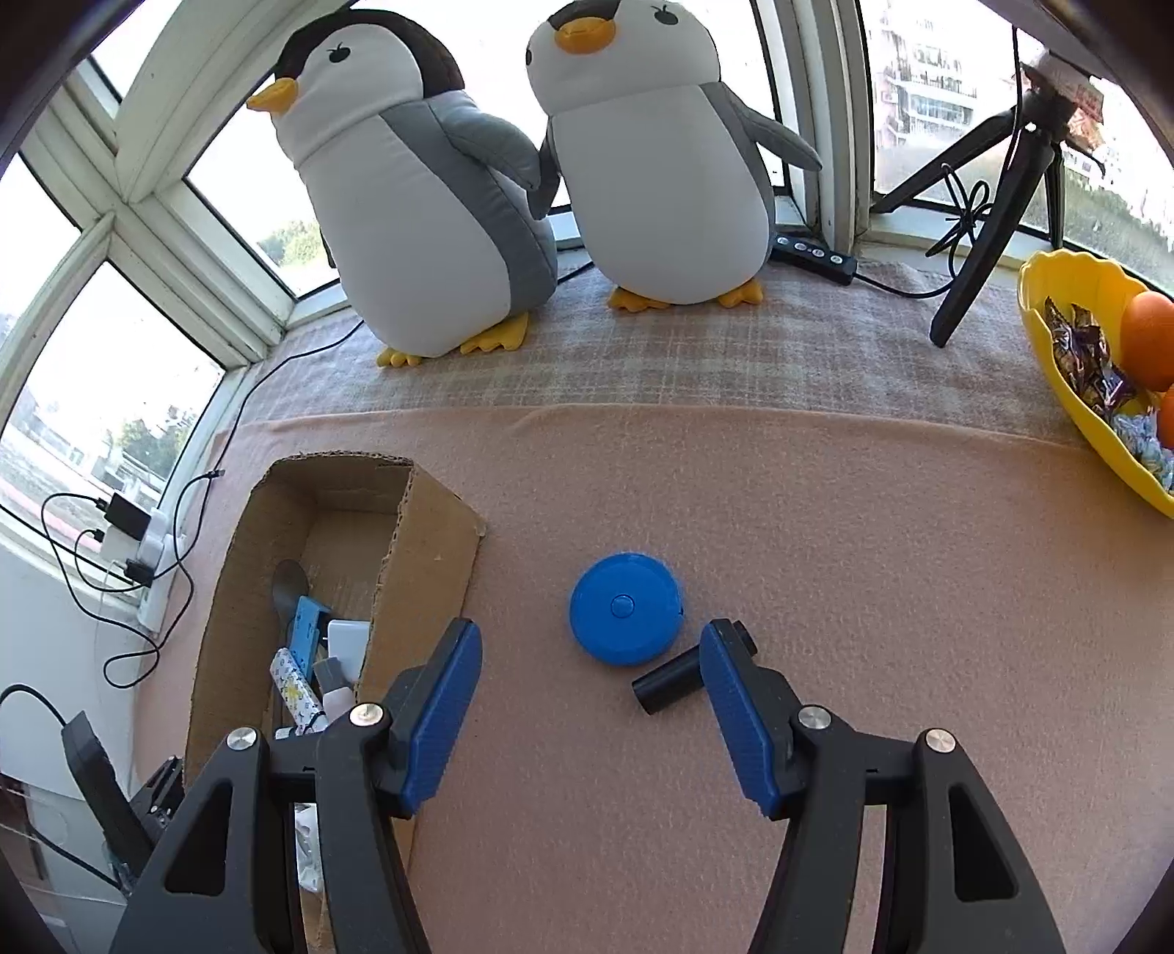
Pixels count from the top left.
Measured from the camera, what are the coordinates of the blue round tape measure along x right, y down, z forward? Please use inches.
0.6, 1.6, 7.5
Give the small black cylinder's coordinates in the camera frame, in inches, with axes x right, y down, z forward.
1.4, 2.6, 6.7
